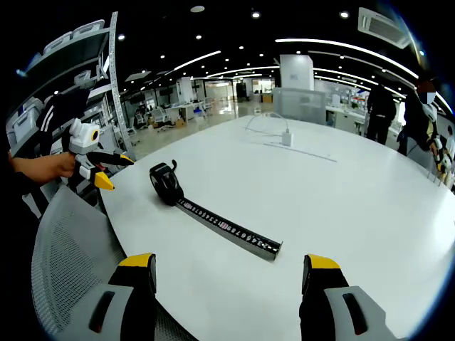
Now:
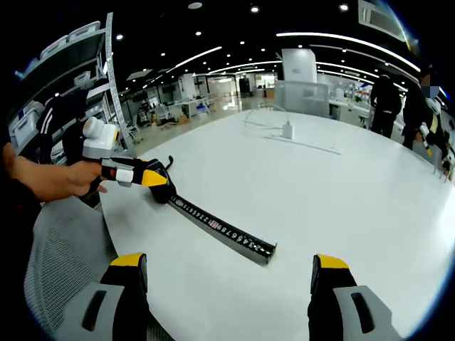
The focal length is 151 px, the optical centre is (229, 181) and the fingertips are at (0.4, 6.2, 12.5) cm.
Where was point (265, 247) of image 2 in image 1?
[272, 245]
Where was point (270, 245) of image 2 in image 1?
[276, 243]
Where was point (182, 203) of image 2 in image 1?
[191, 206]
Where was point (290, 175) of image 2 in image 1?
[291, 181]
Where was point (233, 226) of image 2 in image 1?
[241, 226]
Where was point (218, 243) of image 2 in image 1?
[227, 242]
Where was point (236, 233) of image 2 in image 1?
[245, 233]
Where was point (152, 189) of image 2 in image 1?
[159, 192]
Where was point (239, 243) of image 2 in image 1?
[249, 242]
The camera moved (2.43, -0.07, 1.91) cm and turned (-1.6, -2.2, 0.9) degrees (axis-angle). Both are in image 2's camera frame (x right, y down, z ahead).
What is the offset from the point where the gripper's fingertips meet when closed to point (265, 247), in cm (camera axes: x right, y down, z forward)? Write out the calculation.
Match in image 1: (272, 245)
Lens distortion: small
With the camera's turn undone = (272, 245) rotated by (1.6, 2.2, -0.9) degrees = (279, 240)
Parallax in x = 279 - 265 = 14 px
Pixels from centre = 279 - 229 = 50 px
Depth = (focal length × move right - pixels from centre × move ahead) / parallax = (151 × 2.43 - 50 × 1.91) / 14 = (366.93 - 95.5) / 14 = 271.43 / 14 = 19.4 cm
Right of the camera ≈ 5.1 cm
Down from the camera ≈ 9.2 cm
From the fingertips = (right, down, depth) - fingertips = (5.1, 9.2, 19.4) - (0.4, 6.2, 12.5) = (4.7, 3.0, 6.9) cm
Is that point where the fingertips would close? no
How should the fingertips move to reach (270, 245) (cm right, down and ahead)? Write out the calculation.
Match in image 1: (276, 243)
Lens distortion: too large to triangulate
Depth by eye ≈ 18.6 cm
Right of the camera ≈ 5.5 cm
Down from the camera ≈ 8.5 cm
From the fingertips = (right, down, depth) - fingertips = (5.5, 8.5, 18.6) - (0.4, 6.2, 12.5) = (5.1, 2.3, 6.1) cm
Is that point where the fingertips would close? no
